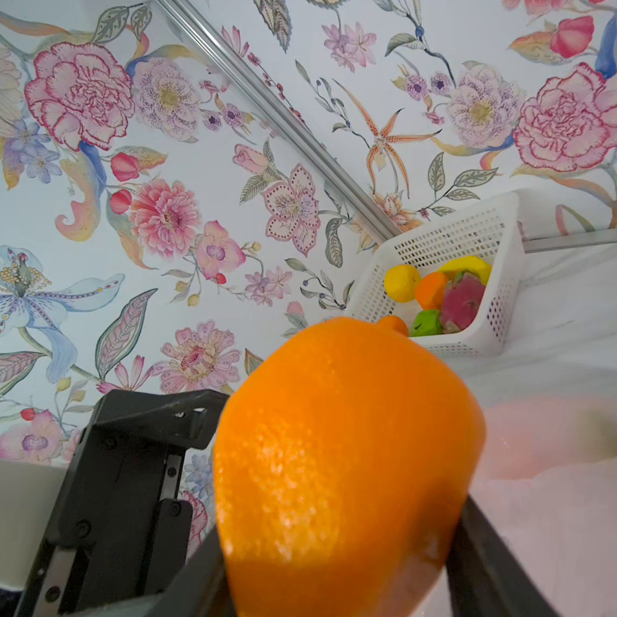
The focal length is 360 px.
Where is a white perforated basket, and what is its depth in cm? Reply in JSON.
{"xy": [480, 232], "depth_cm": 63.4}
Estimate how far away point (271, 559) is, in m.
0.07
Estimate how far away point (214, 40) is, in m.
0.67
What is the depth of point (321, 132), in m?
0.74
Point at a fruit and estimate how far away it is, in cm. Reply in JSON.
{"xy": [401, 279], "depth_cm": 73.2}
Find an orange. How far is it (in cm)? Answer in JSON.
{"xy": [348, 454], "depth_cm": 7.0}
